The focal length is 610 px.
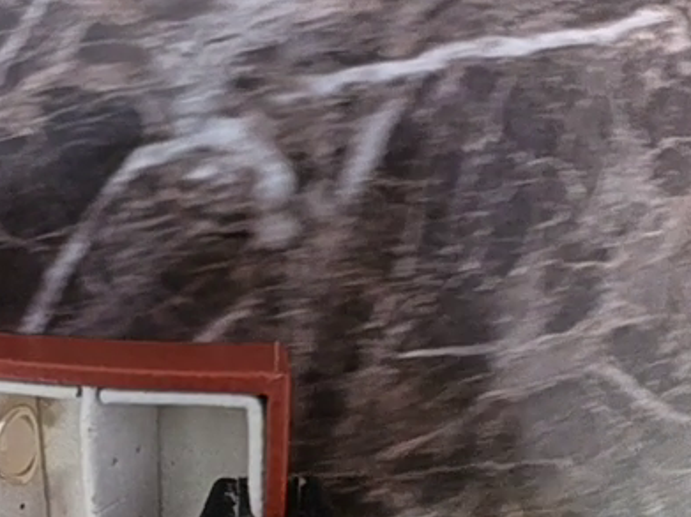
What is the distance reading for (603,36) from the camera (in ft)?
0.363

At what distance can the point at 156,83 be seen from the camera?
0.330 feet

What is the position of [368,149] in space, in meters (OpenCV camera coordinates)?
(0.004, -0.019, 0.106)

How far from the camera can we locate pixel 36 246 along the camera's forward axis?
3.90 inches

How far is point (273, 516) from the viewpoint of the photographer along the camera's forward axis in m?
0.086

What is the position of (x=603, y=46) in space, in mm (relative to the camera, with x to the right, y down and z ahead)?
(54, -41, 111)

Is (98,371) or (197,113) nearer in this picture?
(98,371)

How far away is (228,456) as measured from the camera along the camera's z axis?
0.345 feet

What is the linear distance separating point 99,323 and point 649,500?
119 millimetres

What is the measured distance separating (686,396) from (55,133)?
0.138 metres

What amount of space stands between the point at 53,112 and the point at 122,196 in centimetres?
2.1

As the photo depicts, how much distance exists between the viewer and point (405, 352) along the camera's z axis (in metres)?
0.108

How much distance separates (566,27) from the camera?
0.110 meters

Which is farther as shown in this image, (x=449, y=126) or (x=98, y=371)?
(x=449, y=126)

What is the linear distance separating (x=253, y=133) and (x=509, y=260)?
52 mm

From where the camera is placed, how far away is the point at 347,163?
10.5 cm

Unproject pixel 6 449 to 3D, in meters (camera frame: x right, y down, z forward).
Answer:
(-0.057, 0.034, 0.089)

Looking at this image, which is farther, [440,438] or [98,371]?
[440,438]

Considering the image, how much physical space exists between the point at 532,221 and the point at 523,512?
5.8cm

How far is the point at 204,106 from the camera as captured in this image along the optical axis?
0.334 ft
